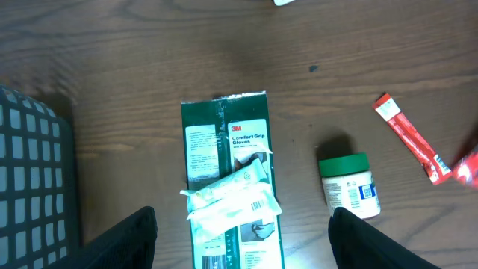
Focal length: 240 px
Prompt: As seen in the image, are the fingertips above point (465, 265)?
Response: yes

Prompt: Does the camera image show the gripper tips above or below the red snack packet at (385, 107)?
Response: below

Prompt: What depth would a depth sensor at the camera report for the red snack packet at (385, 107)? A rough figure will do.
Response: ~382 mm

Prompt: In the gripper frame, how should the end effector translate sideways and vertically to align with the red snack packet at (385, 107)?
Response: right 230 mm, down 57 mm

